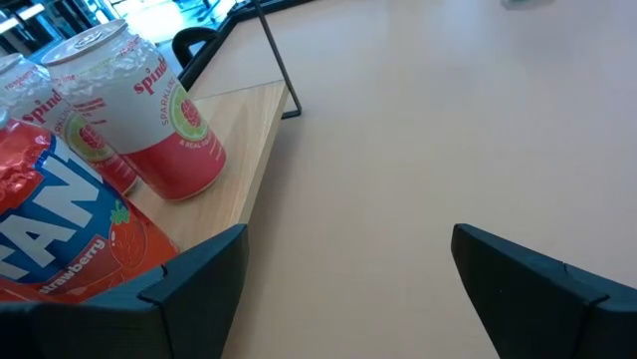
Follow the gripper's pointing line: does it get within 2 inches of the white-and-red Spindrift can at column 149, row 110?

nope

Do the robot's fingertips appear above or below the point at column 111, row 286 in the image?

above

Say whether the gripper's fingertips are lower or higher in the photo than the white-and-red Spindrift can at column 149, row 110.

lower

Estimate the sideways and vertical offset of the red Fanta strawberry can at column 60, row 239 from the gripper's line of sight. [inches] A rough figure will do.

5 inches to the left, 1 inch down

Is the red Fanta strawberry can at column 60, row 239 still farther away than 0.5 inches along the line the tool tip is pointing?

yep

